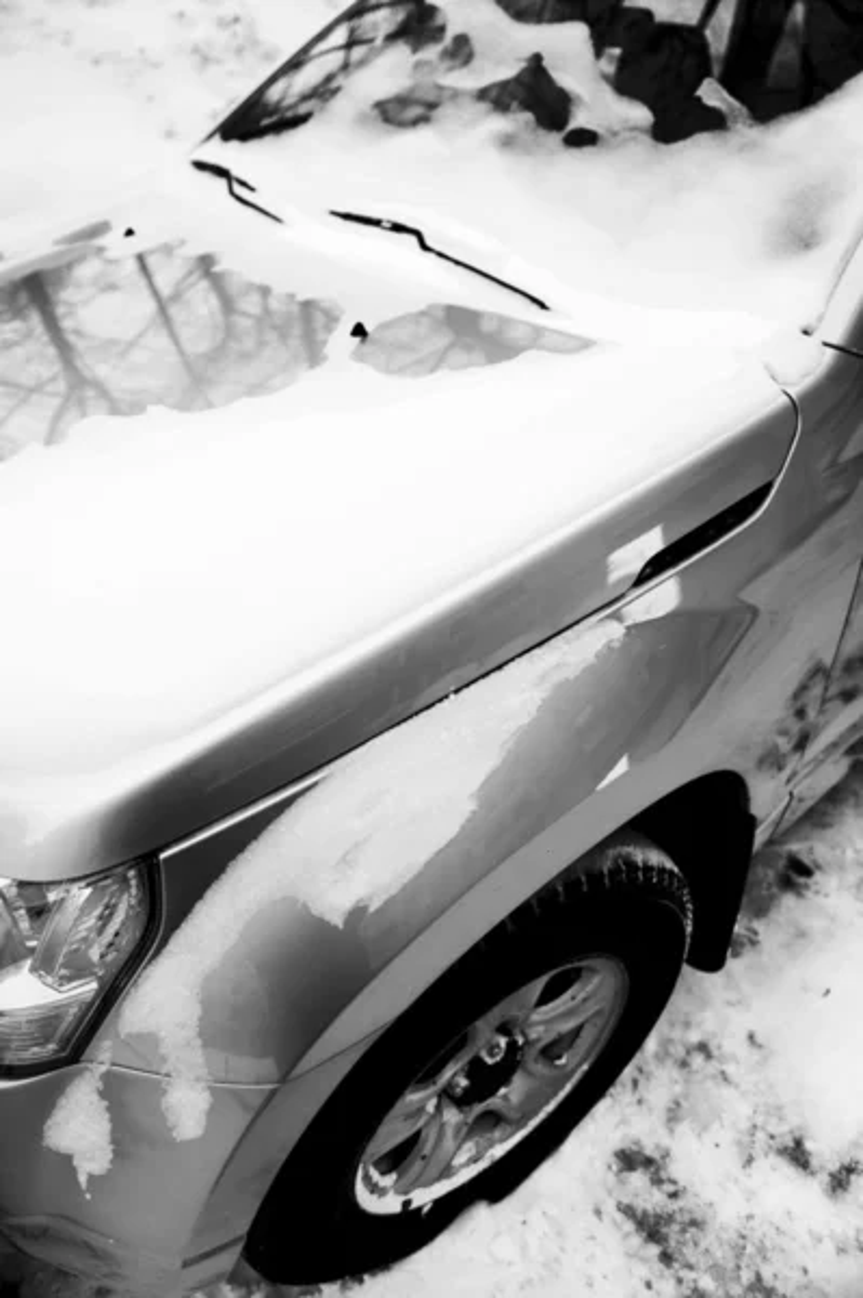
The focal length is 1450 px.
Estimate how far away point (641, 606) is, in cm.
161.6
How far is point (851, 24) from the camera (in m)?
1.903
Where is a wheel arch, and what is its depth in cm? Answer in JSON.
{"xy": [472, 922], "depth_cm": 151.6}
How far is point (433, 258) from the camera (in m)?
1.960
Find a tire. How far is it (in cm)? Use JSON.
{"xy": [444, 1030], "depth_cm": 158.4}
